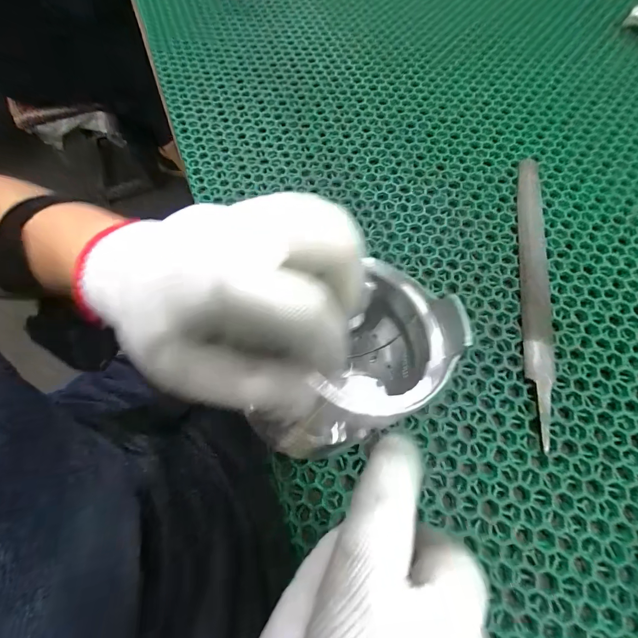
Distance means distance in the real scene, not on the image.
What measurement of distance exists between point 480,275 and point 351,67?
0.921 feet

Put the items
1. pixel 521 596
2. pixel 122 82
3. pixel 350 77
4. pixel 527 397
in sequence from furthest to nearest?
pixel 122 82 > pixel 350 77 > pixel 527 397 > pixel 521 596

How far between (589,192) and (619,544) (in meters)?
0.26

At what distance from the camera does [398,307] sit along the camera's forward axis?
17.5 cm

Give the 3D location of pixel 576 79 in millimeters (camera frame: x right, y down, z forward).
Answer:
(263, -245, 339)

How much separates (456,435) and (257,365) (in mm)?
157

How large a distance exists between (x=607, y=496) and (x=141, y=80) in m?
1.10

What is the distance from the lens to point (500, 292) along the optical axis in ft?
0.82

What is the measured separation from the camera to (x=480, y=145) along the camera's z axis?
1.019ft

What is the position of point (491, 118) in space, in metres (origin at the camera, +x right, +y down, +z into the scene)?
(0.168, -0.195, 0.324)

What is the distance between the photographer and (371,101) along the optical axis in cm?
34.2

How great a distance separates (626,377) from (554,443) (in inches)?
2.82

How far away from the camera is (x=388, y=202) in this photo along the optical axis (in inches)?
11.37

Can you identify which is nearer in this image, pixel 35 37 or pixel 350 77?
pixel 350 77

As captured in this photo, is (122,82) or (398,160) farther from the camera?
(122,82)

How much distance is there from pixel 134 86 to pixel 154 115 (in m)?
0.08

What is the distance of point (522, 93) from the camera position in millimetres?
336

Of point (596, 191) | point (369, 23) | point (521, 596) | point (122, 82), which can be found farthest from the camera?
point (122, 82)

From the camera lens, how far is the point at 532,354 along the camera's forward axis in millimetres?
223

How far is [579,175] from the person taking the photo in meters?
0.29

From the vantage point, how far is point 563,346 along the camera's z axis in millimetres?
231

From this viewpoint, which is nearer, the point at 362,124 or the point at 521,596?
the point at 521,596

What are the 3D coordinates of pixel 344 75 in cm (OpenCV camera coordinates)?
(2.7, -26.3, 35.7)
